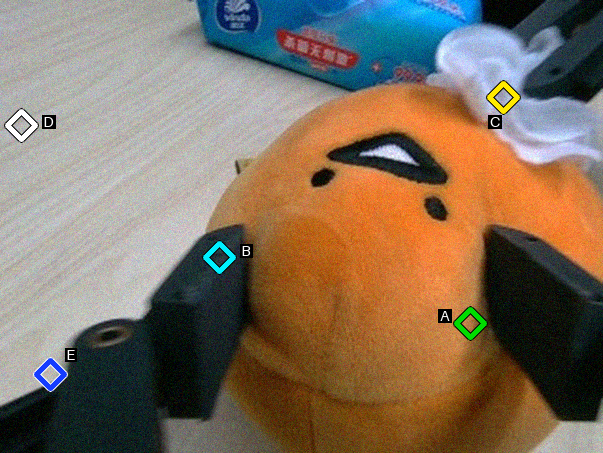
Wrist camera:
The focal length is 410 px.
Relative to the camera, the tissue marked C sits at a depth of 0.10 m.
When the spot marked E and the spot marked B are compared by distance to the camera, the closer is the spot marked B.
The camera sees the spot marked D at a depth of 0.23 m.
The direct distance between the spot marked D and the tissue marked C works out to 0.24 m.
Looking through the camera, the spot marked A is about 0.08 m away.
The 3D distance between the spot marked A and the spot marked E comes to 0.14 m.
